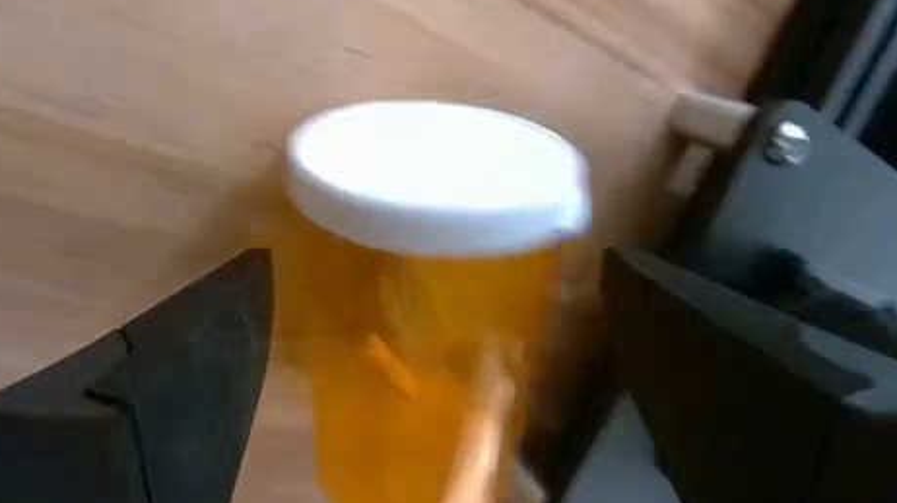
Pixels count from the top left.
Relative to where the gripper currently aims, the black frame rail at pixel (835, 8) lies 10 cm right and 4 cm up.
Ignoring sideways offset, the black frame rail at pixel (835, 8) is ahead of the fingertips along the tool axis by 6 cm.
